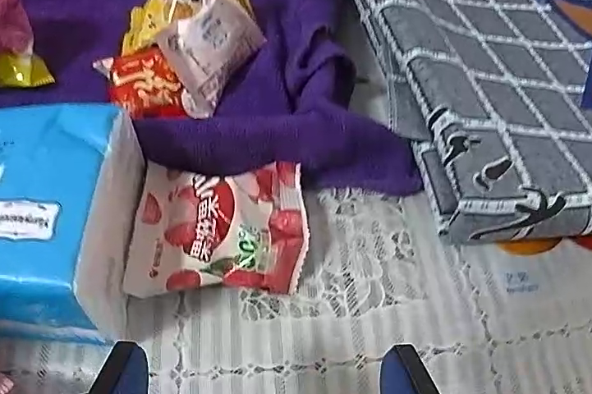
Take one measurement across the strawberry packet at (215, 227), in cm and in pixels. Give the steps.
Actual size ≈ 4.4 cm
Edges: (215, 176), (215, 286)
Size in the image = 286 − 176 = 110 px
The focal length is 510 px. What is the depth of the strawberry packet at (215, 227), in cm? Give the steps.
Depth = focal length × actual size / size in the image = 510 × 4.4 / 110 = 20.4 cm
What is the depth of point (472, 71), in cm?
23.8
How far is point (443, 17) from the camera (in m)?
0.27
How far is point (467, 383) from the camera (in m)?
0.18
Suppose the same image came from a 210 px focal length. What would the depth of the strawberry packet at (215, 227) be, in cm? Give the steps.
Depth = focal length × actual size / size in the image = 210 × 4.4 / 110 = 8.4 cm
